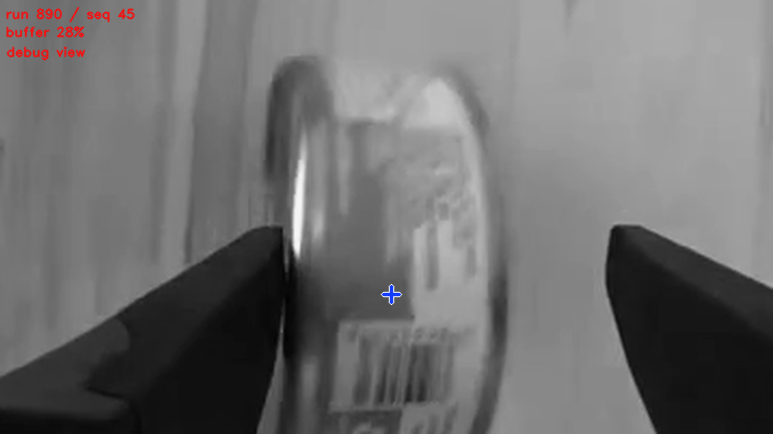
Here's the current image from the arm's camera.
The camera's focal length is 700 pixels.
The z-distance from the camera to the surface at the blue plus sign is 10cm.
